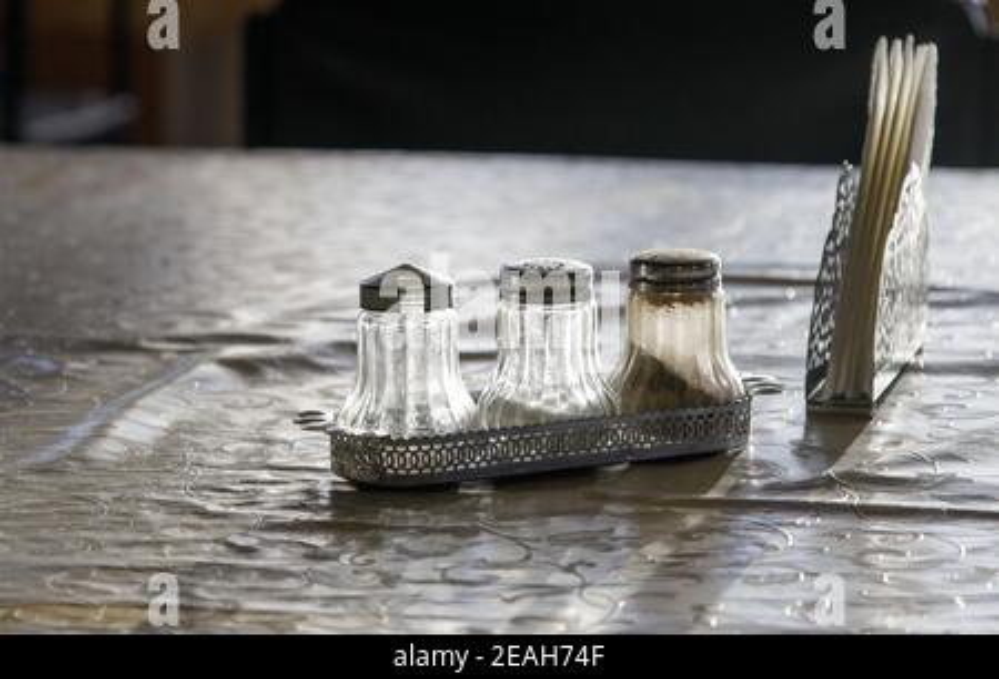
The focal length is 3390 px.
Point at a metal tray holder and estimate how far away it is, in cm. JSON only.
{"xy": [536, 444], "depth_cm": 120.9}
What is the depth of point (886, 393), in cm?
137.4
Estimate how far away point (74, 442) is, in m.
1.293
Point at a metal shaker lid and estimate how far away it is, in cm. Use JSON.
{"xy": [547, 280], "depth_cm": 121.6}
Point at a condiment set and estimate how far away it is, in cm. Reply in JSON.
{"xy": [538, 376], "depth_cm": 121.7}
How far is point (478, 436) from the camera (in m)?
1.197
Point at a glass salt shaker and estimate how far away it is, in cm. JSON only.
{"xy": [407, 358], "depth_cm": 120.8}
